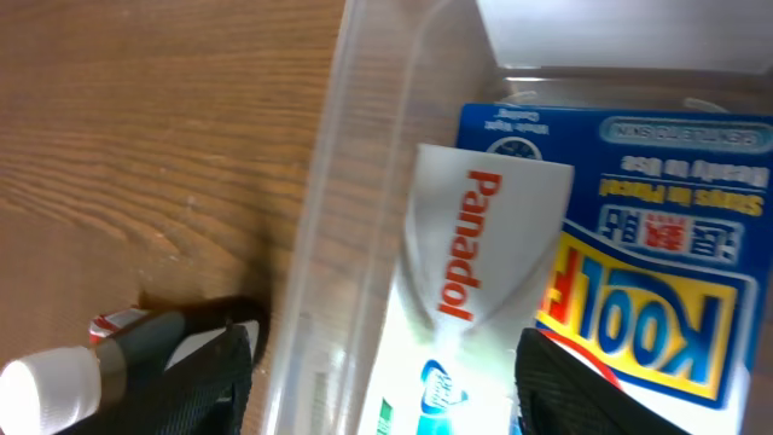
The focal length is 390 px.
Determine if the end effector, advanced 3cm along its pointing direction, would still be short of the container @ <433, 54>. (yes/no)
Yes.
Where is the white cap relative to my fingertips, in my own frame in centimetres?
Left: 11.9cm, down: 4.0cm, forward: 2.9cm.
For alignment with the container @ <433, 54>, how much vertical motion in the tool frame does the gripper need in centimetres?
Up: 6.6cm.
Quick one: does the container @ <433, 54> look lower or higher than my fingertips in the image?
Higher.
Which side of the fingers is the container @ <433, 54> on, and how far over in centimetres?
Right: 1.6cm.
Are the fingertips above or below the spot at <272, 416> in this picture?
Above.
